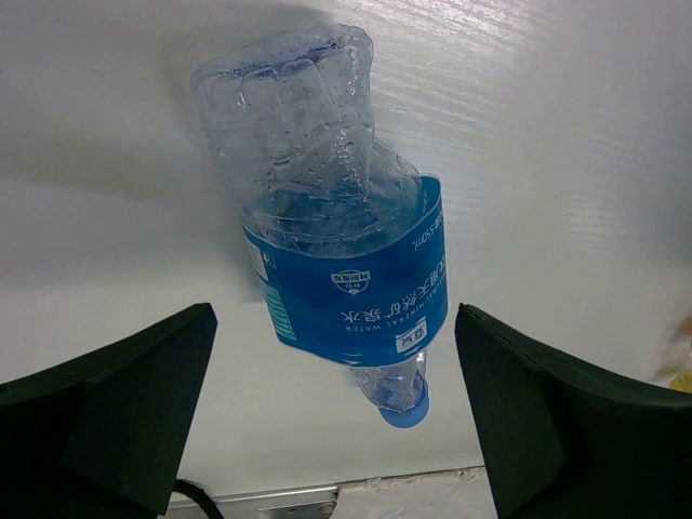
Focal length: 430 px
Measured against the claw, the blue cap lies right.
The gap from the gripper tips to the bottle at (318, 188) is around 46mm.
